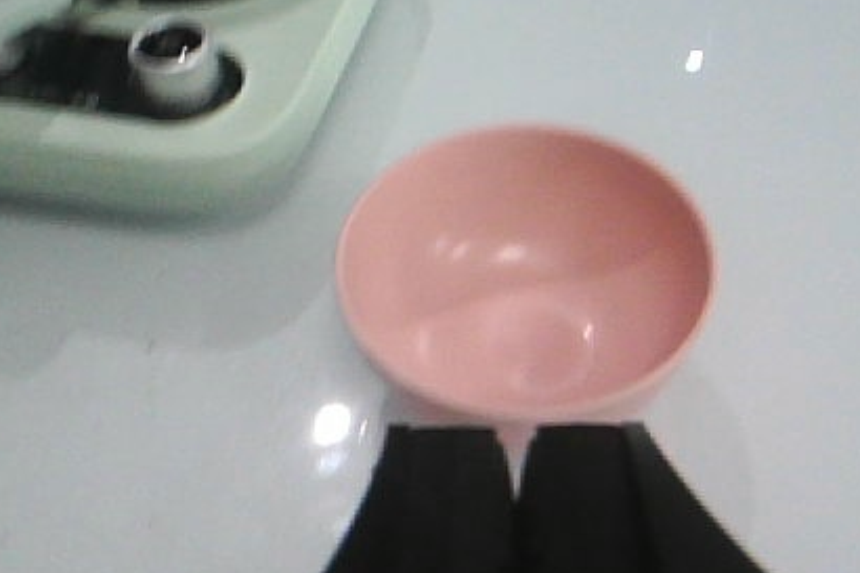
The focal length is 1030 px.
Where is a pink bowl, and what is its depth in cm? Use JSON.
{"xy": [525, 267], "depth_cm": 41.7}
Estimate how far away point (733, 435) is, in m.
0.381
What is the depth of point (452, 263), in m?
0.415
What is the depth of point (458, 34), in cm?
55.2
